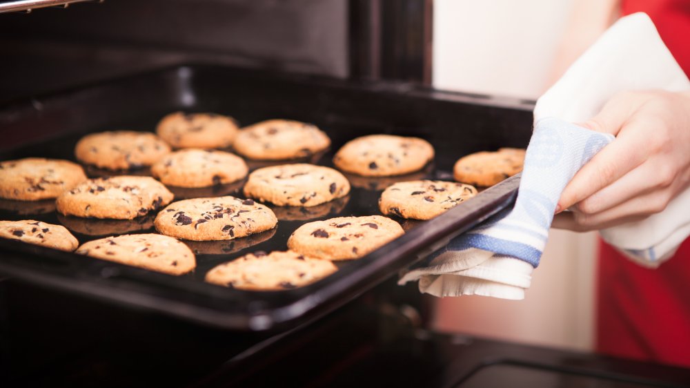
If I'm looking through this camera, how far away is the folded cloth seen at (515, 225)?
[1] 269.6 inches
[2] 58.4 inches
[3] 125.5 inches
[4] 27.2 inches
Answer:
[4] 27.2 inches
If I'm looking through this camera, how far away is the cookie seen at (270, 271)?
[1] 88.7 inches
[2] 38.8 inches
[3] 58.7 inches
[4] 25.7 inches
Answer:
[4] 25.7 inches
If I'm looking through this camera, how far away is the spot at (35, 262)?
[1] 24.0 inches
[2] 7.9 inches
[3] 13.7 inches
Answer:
[1] 24.0 inches
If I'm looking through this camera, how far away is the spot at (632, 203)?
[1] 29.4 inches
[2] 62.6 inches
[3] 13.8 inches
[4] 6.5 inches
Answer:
[1] 29.4 inches
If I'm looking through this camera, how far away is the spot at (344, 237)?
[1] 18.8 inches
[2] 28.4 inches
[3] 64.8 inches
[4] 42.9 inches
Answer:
[2] 28.4 inches
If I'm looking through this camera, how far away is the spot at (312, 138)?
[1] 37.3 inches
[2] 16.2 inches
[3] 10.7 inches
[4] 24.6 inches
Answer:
[1] 37.3 inches
